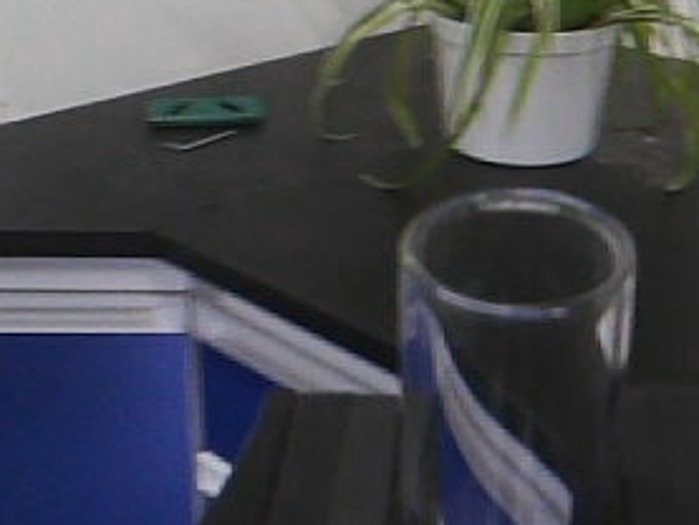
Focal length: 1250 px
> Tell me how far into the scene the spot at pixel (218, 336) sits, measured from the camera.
roughly 1024 mm
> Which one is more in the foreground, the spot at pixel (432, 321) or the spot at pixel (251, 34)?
the spot at pixel (432, 321)
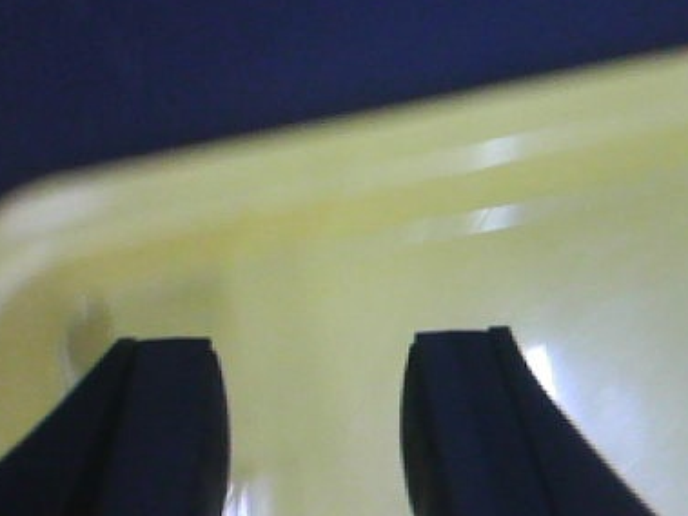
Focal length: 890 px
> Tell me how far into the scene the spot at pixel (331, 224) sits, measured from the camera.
roughly 221 mm
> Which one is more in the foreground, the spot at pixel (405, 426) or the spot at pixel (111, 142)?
the spot at pixel (405, 426)
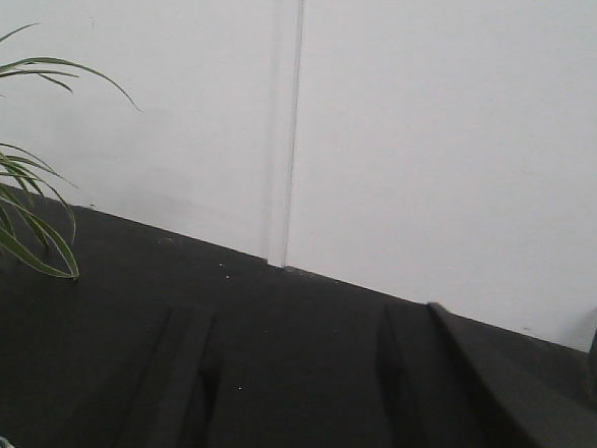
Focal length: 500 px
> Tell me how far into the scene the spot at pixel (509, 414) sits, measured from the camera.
roughly 73 mm
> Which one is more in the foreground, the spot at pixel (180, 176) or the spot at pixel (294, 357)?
the spot at pixel (294, 357)
